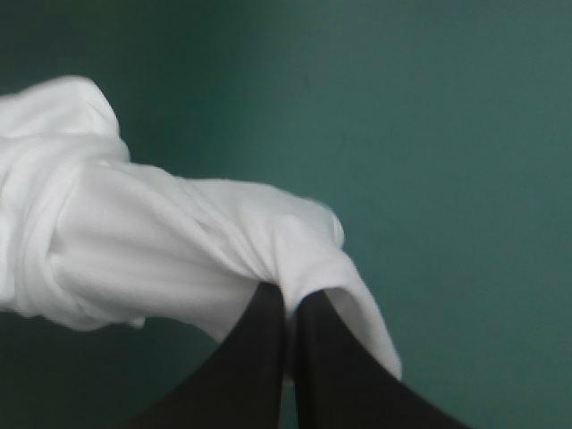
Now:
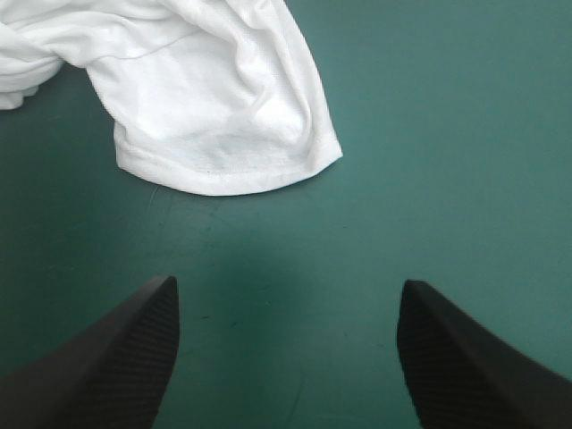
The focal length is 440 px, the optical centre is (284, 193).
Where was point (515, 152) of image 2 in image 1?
out of view
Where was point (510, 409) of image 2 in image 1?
on the gripper
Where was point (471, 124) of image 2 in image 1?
out of view
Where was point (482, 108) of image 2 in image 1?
out of view
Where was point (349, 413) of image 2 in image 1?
out of view
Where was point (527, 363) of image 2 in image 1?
on the gripper
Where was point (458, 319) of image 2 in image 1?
on the gripper
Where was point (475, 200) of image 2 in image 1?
out of view
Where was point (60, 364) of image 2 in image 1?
on the gripper
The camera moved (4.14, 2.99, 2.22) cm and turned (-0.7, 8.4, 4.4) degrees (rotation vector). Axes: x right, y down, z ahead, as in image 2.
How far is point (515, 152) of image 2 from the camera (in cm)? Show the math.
In image 1: out of view, so can't triangulate
Depth by eye ≈ 32.5 cm
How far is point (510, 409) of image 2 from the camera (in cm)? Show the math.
In image 1: it moves with the camera, so can't triangulate
Depth by eye ≈ 6.7 cm
